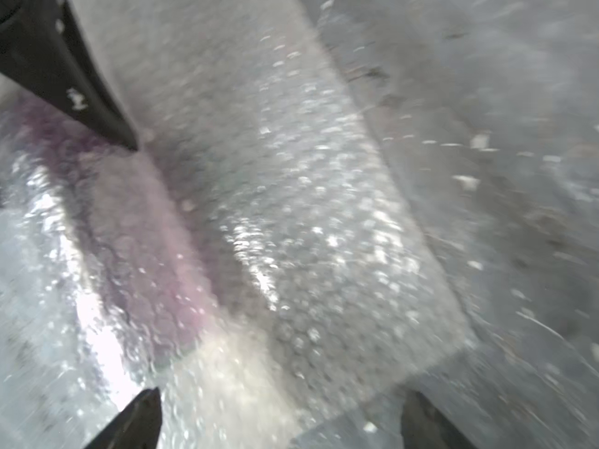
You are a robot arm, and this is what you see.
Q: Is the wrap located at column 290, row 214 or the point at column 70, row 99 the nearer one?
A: point at column 70, row 99
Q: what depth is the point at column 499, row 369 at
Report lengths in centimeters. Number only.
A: 17.6
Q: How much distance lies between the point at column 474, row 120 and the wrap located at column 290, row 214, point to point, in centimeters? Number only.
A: 12.8
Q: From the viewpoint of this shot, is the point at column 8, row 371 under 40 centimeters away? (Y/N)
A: Y
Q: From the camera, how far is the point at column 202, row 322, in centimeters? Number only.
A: 17.7
